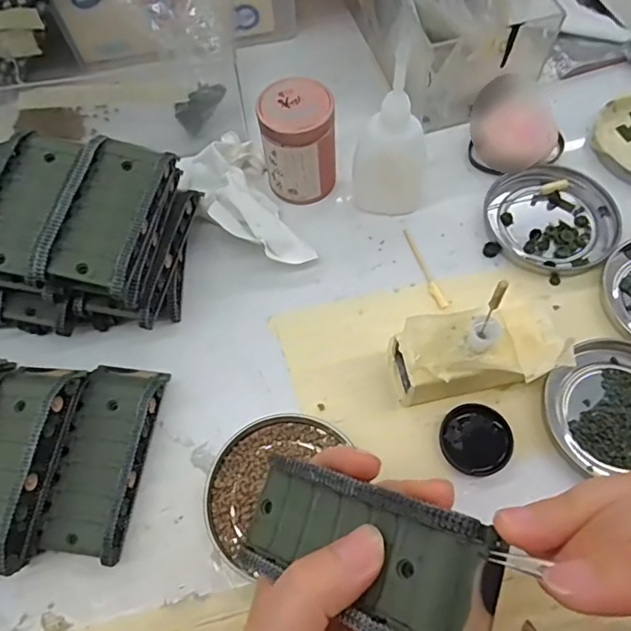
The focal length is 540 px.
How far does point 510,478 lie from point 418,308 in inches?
4.06

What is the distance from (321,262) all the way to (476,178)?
0.395 feet

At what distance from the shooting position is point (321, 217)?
0.350m

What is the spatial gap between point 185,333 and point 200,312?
0.016 meters

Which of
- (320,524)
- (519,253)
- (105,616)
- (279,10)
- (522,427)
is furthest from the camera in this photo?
(279,10)

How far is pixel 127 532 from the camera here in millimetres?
270

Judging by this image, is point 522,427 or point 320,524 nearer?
point 320,524

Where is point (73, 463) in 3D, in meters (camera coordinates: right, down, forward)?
(-0.122, 0.075, 0.276)

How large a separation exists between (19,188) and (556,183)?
0.319 metres

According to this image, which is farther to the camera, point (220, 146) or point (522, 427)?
point (220, 146)

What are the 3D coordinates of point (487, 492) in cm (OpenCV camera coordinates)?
(8.8, 9.0, 27.7)

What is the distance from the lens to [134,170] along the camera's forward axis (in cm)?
29.7

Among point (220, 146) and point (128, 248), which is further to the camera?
point (220, 146)

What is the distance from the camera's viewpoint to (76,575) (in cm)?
26.3

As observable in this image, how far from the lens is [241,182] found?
34.2cm

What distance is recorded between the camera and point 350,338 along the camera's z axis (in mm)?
311

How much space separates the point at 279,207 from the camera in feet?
1.171

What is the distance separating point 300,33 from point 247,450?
0.335 m

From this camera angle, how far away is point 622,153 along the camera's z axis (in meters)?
0.363

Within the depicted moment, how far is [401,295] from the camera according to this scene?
12.70 inches

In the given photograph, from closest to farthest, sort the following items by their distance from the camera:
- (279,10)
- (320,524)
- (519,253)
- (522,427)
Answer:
(320,524)
(522,427)
(519,253)
(279,10)

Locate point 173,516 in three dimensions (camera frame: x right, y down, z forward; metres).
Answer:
(-0.072, 0.101, 0.274)

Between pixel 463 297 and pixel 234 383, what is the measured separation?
0.466ft
